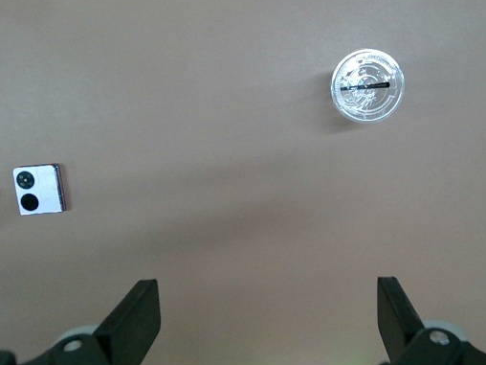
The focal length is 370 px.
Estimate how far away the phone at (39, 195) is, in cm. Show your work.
True span ≈ 8.5 cm
Edge pixels: (37, 165), (41, 212)
Span in the image = √((41 − 37)² + (212 − 165)²) = 47 px
Distance = focal length × true span ÷ span in the image = 370 × 8.5 ÷ 47 = 66.9 cm
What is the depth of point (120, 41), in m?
0.623
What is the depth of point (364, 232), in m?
0.661
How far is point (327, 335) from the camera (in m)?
0.688
